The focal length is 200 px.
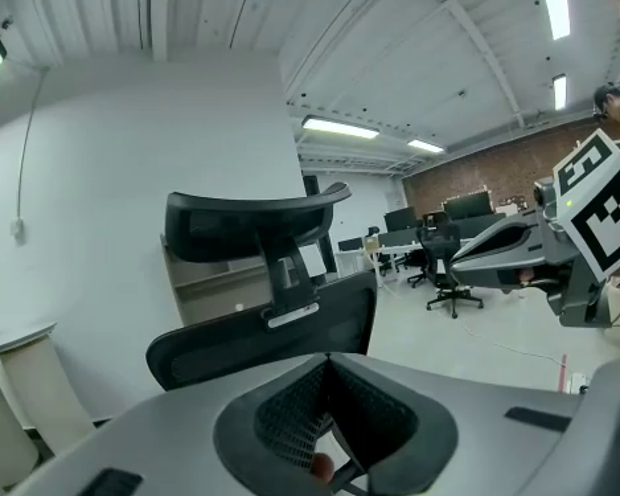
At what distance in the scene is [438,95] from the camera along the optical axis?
2246 millimetres

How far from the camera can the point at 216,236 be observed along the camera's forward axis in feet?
1.072

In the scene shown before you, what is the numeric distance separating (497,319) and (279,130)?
2597mm

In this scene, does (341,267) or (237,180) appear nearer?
(237,180)

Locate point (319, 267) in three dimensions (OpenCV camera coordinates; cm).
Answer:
(5.2, 11.3, 113.3)

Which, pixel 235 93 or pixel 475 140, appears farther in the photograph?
pixel 475 140

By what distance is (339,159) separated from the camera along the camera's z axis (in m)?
4.269

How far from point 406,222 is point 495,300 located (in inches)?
67.57

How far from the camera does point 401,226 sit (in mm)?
3064

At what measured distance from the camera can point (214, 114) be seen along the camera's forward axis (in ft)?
3.793

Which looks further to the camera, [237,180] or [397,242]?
[397,242]

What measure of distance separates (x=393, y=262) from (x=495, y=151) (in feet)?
12.411

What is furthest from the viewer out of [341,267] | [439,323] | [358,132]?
[341,267]

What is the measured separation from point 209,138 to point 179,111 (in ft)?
0.952

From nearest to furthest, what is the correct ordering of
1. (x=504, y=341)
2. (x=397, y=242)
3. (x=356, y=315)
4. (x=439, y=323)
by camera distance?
(x=356, y=315) < (x=504, y=341) < (x=439, y=323) < (x=397, y=242)

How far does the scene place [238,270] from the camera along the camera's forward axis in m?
1.086

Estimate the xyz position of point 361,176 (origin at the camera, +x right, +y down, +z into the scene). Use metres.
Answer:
(1.352, -1.926, 5.085)

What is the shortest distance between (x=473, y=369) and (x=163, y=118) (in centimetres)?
265.8

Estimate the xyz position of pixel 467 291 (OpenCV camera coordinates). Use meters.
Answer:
(1.963, 0.533, 2.033)

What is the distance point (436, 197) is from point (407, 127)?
253.8cm

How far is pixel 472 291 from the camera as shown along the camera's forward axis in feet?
7.121

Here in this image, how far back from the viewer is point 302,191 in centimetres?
140.5

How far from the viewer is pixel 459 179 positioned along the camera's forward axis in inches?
168.74
